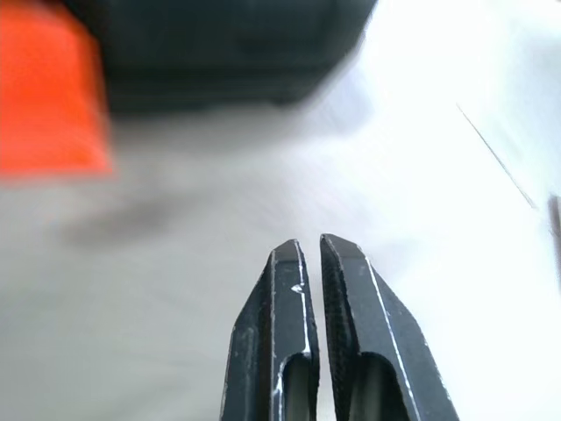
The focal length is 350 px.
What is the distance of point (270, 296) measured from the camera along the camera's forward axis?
0.222ft

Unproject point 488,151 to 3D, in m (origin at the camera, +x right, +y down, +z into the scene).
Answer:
(0.134, -0.037, 0.215)

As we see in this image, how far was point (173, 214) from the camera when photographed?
0.426 feet

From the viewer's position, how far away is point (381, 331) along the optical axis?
6.1 centimetres

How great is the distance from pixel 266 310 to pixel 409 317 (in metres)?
0.03

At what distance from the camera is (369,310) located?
0.210 feet

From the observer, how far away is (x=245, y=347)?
0.06 metres

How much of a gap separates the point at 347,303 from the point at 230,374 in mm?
25

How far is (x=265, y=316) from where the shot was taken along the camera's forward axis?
0.07 meters

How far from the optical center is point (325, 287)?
8.6 centimetres

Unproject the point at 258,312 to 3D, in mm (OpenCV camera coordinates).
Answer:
(-3, 20, 66)

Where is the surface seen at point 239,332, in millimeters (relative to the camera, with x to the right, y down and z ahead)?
(-7, 23, 64)

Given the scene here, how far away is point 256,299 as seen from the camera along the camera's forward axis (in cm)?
7.0

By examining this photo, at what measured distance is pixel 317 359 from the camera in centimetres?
6.3
